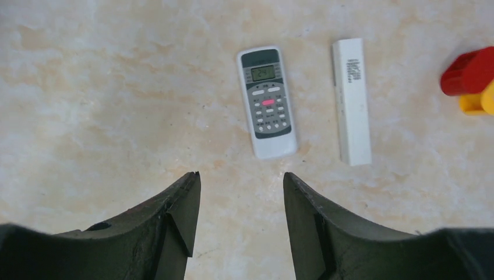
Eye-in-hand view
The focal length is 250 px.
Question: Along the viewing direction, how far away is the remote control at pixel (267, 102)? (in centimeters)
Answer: roughly 30.0 centimeters

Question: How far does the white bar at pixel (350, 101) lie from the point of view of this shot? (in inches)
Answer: roughly 11.8 inches

